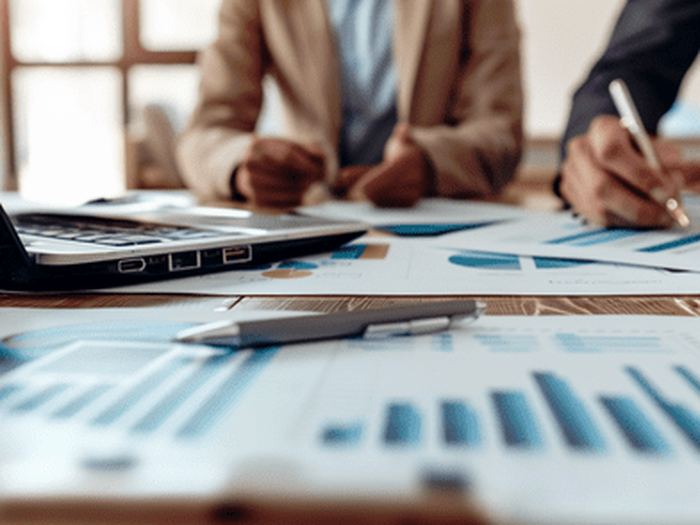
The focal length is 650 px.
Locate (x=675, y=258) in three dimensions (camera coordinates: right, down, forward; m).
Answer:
(0.21, 0.00, 0.42)

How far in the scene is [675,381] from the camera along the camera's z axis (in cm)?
20

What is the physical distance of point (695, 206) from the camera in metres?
0.67

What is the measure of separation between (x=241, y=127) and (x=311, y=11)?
0.23m

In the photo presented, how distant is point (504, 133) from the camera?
0.97m

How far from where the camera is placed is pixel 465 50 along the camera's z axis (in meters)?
1.18

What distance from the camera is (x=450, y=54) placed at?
113 centimetres

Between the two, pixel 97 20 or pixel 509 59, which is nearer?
pixel 509 59

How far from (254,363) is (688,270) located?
0.29 m

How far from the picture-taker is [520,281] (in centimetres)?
36

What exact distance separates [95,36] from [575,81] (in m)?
2.25

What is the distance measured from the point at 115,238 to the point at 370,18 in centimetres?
93

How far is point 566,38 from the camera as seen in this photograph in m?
2.67

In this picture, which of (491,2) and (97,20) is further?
(97,20)

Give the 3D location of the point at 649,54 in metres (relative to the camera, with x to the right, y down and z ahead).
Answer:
(0.41, -0.29, 0.88)

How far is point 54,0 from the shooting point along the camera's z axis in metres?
3.12

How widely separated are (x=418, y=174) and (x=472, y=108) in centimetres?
43

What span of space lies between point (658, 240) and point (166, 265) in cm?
35

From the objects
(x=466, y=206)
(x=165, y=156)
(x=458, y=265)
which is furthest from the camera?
(x=165, y=156)

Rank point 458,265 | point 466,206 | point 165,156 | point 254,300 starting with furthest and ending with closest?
1. point 165,156
2. point 466,206
3. point 458,265
4. point 254,300

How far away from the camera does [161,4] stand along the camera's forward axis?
10.1ft

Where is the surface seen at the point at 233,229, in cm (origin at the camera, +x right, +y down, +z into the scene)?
(-8, -2, 42)

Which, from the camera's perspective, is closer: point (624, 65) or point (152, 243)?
point (152, 243)
